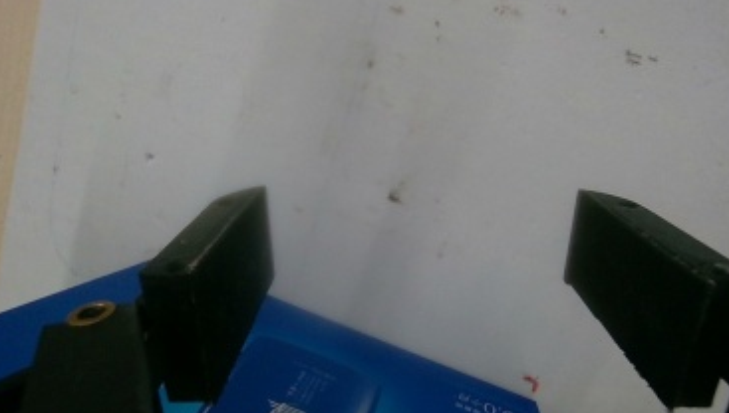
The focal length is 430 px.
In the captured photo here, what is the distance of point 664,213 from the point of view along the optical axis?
0.730 ft

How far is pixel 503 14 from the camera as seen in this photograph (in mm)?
222

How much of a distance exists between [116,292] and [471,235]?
7.38 inches

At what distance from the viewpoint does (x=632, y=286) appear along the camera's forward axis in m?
0.080

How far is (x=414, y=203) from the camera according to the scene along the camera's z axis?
0.805ft

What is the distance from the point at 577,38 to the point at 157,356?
23.3 centimetres

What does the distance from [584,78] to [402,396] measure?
0.614 feet

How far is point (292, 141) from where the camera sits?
252 mm

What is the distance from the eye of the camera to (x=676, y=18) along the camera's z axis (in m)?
0.208

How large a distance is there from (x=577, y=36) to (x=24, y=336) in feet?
0.932

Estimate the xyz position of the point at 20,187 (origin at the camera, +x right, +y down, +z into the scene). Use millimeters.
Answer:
(-227, -13, 290)

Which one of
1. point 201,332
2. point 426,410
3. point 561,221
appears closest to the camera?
point 201,332

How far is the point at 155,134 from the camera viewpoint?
0.877 feet

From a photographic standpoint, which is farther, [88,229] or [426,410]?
[88,229]

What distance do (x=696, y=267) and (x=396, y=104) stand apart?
188mm

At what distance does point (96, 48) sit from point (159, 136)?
0.217ft

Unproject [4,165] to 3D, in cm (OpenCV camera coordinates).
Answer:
(-24.0, -2.7, 29.3)

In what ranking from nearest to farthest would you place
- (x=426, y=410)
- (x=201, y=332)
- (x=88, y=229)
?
(x=201, y=332), (x=426, y=410), (x=88, y=229)

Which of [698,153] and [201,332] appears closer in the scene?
[201,332]

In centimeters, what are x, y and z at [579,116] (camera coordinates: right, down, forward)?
(11.3, -4.8, 22.3)

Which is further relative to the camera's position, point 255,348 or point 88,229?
point 88,229

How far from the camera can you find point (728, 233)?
0.219 metres

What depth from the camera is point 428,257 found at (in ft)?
0.814
